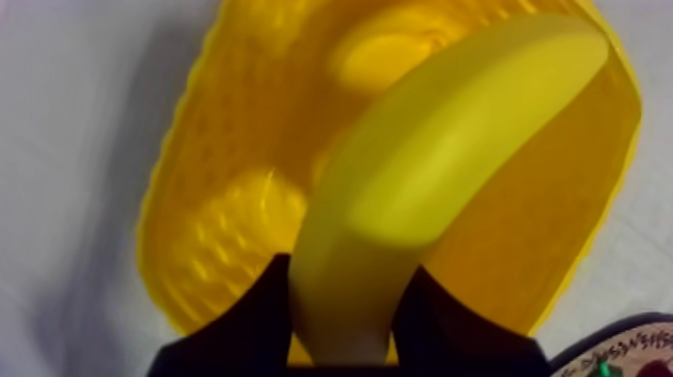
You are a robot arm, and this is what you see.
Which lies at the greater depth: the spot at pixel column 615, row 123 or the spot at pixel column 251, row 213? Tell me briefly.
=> I'd go with the spot at pixel column 251, row 213.
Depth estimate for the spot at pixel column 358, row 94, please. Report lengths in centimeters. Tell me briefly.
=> Roughly 24.6 centimetres from the viewpoint.
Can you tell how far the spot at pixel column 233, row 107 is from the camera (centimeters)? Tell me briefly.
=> Somewhere near 18.7 centimetres.
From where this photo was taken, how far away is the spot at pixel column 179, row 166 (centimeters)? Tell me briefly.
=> Its depth is about 16.5 centimetres.
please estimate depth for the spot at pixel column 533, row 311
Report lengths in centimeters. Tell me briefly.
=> Roughly 16.1 centimetres.
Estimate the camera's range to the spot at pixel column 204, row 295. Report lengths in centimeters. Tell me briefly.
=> The spot at pixel column 204, row 295 sits about 18.3 centimetres away.
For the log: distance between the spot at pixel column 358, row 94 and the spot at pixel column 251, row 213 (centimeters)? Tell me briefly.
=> I get 10.1 centimetres.
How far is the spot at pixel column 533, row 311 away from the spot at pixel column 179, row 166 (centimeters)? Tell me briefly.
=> Best guess: 17.8 centimetres.
